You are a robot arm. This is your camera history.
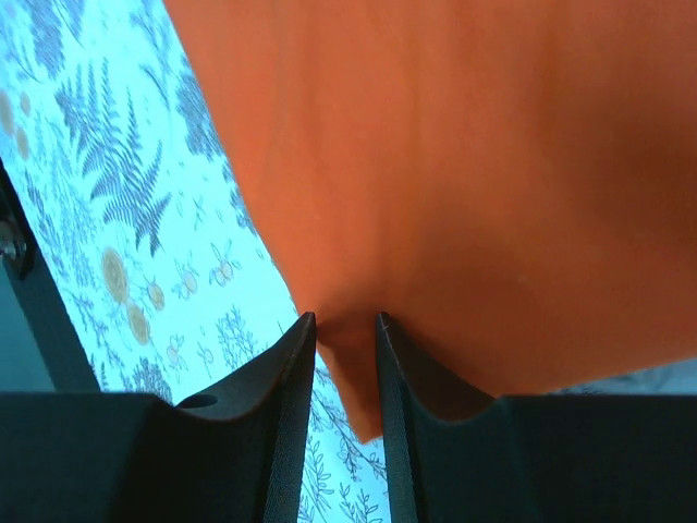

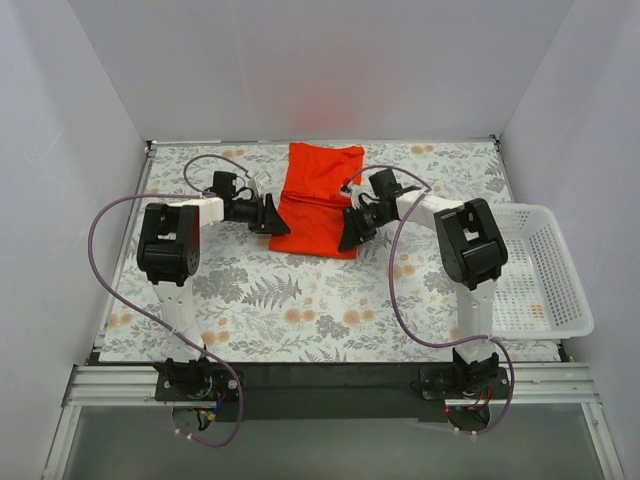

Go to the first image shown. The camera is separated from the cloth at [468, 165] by 119 millimetres.
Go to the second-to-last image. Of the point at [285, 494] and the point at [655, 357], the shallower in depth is the point at [285, 494].
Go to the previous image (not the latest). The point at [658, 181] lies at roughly 96 millimetres from the camera.
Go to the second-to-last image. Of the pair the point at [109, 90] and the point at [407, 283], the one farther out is the point at [109, 90].
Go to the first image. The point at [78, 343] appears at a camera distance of 374 millimetres.
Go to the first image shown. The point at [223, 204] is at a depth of 206 millimetres.
